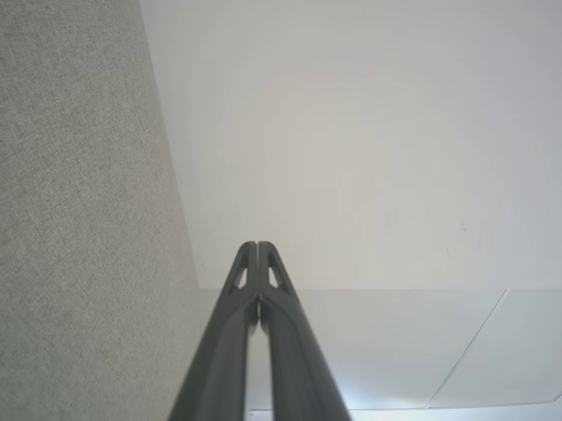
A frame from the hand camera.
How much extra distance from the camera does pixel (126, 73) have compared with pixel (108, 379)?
3 centimetres
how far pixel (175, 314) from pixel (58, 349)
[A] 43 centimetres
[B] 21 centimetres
B
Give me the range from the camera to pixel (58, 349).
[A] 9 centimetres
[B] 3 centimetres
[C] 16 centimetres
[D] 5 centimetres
C
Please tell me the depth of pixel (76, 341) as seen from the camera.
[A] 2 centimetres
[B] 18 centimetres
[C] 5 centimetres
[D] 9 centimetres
B
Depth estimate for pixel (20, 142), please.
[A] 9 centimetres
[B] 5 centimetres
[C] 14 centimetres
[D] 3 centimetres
C
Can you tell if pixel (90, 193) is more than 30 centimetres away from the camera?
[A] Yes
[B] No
B
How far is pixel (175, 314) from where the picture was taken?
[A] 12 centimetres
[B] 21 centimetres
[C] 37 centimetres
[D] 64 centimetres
C
